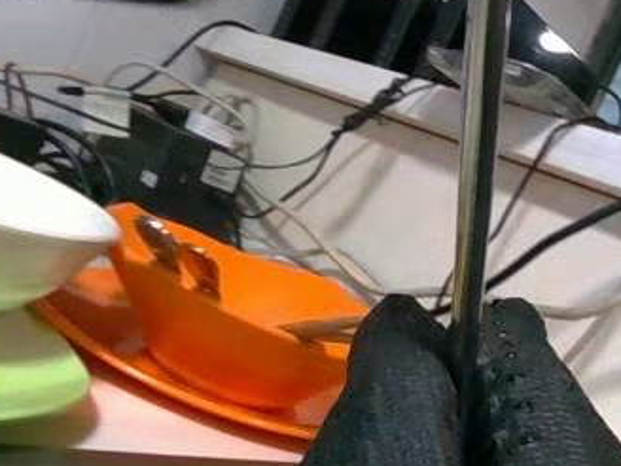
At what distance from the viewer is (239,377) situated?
37.9 centimetres

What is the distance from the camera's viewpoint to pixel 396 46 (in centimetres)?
80.3

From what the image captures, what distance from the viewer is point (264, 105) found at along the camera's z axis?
874 mm

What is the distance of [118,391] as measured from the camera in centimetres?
35.8

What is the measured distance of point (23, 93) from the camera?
782 millimetres

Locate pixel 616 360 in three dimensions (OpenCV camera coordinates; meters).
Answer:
(0.206, 0.087, 0.494)

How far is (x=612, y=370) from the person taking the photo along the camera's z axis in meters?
0.494

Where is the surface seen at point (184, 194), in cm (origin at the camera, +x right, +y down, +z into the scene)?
(-12.2, -3.6, 76.0)

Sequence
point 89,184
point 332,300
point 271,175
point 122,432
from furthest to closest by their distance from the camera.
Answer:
1. point 271,175
2. point 89,184
3. point 332,300
4. point 122,432

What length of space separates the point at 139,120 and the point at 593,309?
1.639 feet

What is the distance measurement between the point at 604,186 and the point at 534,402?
1.580 ft

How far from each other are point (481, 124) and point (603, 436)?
32mm

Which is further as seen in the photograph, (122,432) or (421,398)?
(122,432)

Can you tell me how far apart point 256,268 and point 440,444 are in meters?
0.449

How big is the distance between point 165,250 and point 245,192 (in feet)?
1.525

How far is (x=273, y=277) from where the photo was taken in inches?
20.05

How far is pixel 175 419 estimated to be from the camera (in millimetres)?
355

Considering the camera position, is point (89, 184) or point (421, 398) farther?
point (89, 184)

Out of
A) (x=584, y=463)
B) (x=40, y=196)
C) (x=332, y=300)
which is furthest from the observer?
(x=332, y=300)

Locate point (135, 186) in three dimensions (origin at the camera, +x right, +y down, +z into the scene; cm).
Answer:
(-16.5, -4.2, 74.5)

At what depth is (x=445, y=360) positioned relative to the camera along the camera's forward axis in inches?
3.10

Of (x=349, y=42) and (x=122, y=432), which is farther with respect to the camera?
(x=349, y=42)

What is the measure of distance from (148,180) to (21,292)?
45.2 centimetres
